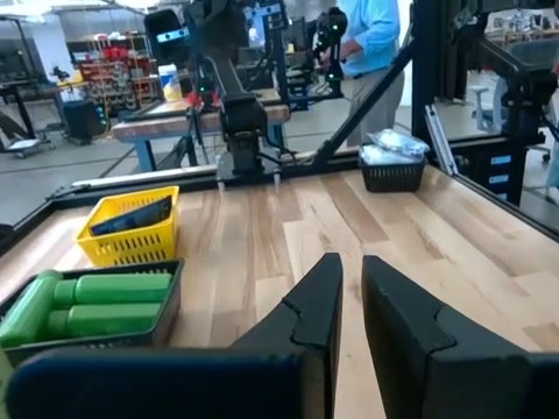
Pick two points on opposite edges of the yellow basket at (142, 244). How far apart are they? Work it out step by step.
Physical size: about 12.3 cm
Edge pixels: (79, 234), (176, 222)
Size in the image = sqrt((176 - 79)^2 + (234 - 222)^2) = 98 px
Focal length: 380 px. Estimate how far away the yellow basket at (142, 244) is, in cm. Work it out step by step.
Depth = focal length * physical size / size in the image = 380 * 12.3 / 98 = 47.7 cm
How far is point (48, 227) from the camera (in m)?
0.629
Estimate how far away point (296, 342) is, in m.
0.060
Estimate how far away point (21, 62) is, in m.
4.194
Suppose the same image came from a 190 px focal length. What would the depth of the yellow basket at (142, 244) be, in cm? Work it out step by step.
Depth = focal length * physical size / size in the image = 190 * 12.3 / 98 = 23.8 cm
